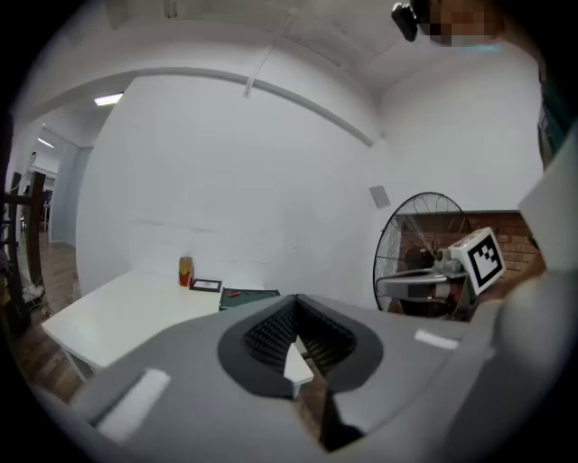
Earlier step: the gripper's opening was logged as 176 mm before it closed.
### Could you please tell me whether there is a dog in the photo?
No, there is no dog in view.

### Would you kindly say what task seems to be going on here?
Someone seems to be using a gripper to hold or move a small object near a white table, though the exact goal isn't clear.

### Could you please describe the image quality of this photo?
The photo is a bit soft, with strong fisheye distortion and dark, rounded corners.

### what is distance of the surface at (241, 230) to the camera
In cm, please. Return JSON.
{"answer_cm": 72.5}

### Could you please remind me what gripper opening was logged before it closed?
The logged gripper opening was 176 mm.

### Give the 3D distance separating the box at (248, 295) and the surface at (351, 286). In cm, please. Return JSON.
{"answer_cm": 90.3}

